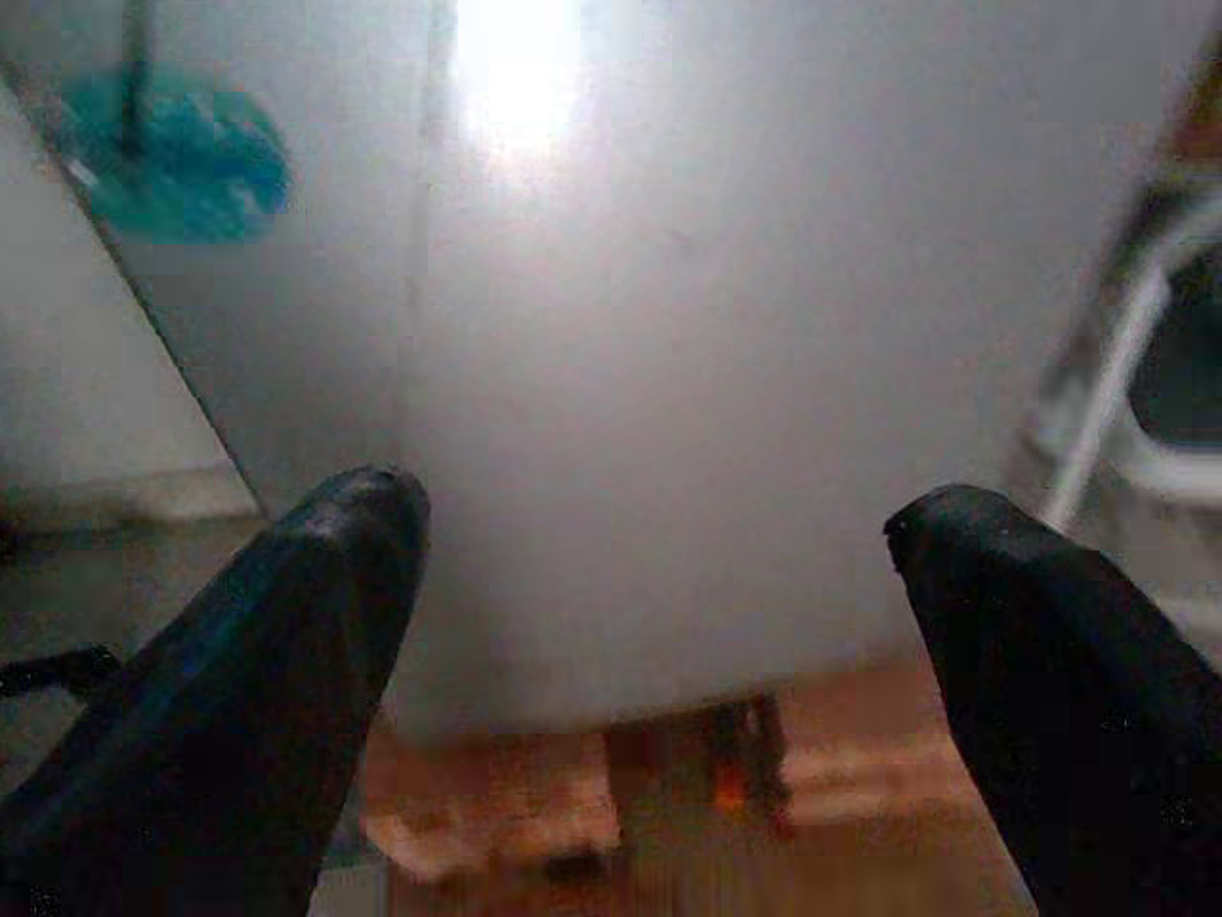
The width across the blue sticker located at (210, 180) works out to 7 centimetres.
